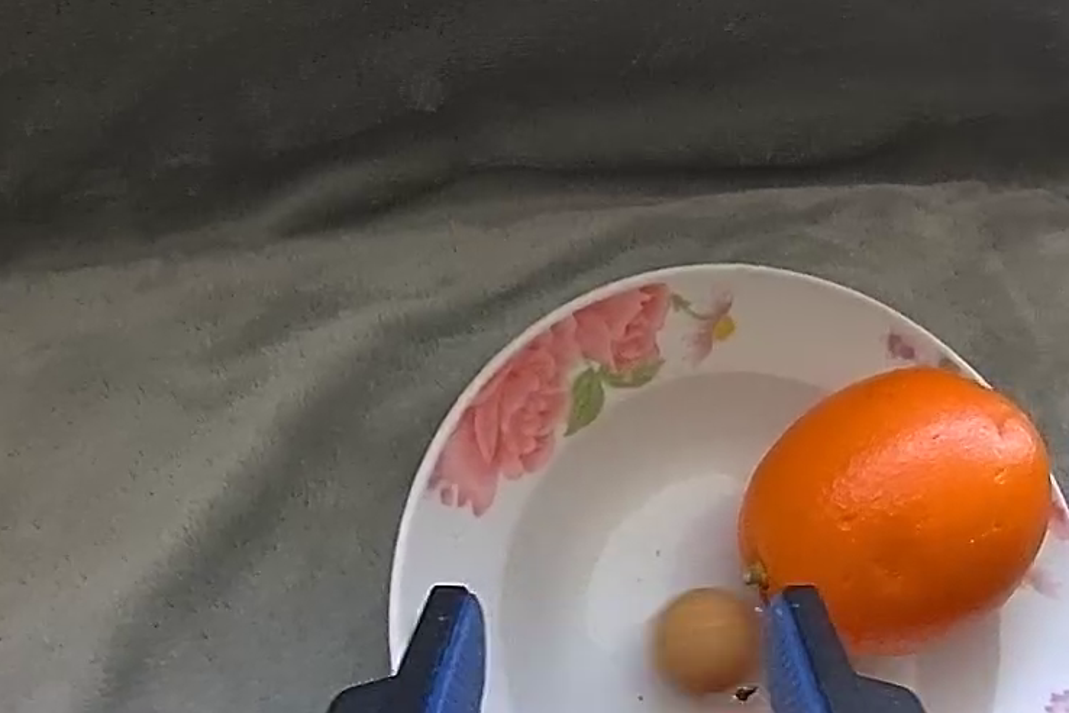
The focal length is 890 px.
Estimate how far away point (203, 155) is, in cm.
22.0
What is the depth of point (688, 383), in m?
0.22
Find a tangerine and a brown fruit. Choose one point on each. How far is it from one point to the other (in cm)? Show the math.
Tangerine: at (904, 500), depth ≈ 17.4 cm
Brown fruit: at (703, 636), depth ≈ 19.4 cm
Offset across the image ≈ 5.1 cm
Depth offset = 19.4 - 17.4 = 2.0 cm
Distance = √(offset across the image² + depth offset²) = √(5.1² + 2.0²) = 5.5 cm
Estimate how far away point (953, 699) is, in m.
0.21
